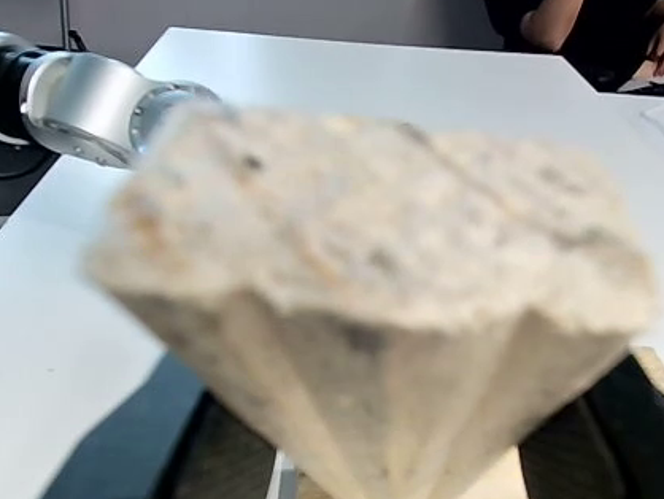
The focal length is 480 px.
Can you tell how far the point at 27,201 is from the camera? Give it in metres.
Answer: It's roughly 0.464 m from the lens.
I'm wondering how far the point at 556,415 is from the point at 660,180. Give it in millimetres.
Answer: 605 mm or so.
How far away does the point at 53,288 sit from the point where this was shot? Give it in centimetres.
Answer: Somewhere near 37.4 cm.
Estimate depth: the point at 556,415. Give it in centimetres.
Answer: I'd say 6.5 cm.
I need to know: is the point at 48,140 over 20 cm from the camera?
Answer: Yes.
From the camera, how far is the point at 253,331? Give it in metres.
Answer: About 0.055 m.
